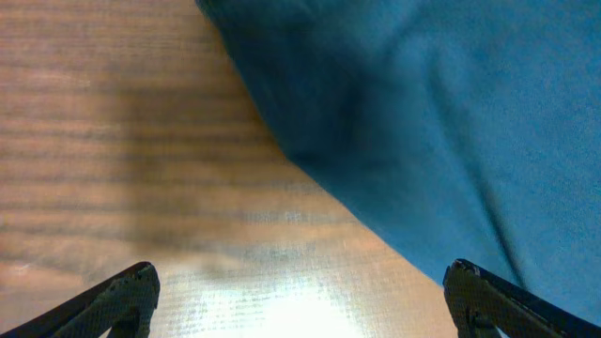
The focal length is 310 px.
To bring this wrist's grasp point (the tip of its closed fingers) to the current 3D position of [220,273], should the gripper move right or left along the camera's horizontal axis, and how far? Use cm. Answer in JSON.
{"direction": "left", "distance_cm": 3.9}

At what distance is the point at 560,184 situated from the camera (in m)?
0.18

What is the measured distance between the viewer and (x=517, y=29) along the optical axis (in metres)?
0.17

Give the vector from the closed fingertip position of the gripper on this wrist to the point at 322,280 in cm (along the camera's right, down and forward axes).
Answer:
(1.1, 2.2, 5.9)

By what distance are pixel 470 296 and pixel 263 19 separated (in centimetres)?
14.1

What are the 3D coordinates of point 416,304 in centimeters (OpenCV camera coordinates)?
(6.1, 7.3, 16.3)

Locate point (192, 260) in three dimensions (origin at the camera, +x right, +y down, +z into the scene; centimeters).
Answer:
(-5.2, 4.3, 14.4)

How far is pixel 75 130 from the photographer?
13.5 centimetres

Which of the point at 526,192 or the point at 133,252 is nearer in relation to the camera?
the point at 133,252

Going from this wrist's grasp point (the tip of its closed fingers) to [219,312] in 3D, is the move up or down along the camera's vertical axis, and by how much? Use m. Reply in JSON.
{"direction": "down", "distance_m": 0.035}

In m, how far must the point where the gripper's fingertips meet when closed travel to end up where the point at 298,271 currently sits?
0.06

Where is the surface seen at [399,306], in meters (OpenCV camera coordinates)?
(0.051, 0.073, 0.162)

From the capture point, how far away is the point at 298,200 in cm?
15.3

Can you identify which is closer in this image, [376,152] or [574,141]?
[376,152]

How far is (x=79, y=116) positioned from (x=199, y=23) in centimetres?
6.9

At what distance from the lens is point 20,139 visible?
0.13m

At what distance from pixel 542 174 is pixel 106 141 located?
0.23m

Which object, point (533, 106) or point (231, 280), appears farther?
point (533, 106)

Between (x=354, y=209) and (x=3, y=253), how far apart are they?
0.521 feet

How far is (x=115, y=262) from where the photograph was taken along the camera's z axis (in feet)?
0.45

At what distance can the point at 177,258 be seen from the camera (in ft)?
0.47

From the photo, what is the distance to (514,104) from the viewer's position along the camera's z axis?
174 millimetres

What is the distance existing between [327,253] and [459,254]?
2.97 inches

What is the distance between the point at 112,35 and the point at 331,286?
0.16 meters

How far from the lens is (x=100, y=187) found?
13.7cm
